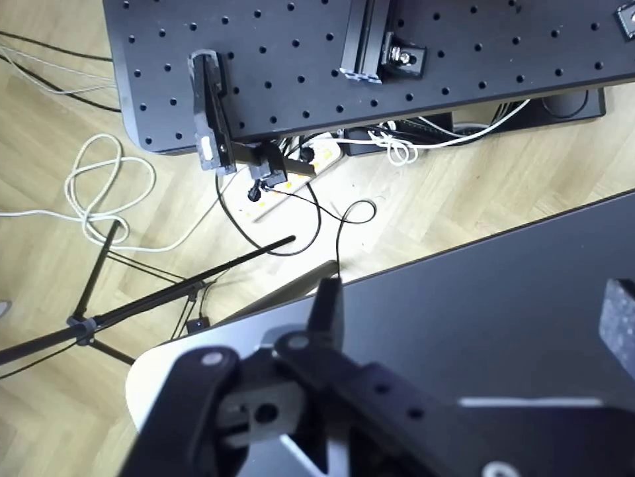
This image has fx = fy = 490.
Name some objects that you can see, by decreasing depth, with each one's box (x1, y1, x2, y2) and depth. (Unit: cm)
1. white power strip: [234, 133, 343, 223], 116.6 cm
2. white cable: [312, 99, 530, 167], 114.3 cm
3. black metal bracket: [189, 50, 316, 187], 37.4 cm
4. black metal bracket: [339, 0, 426, 83], 37.0 cm

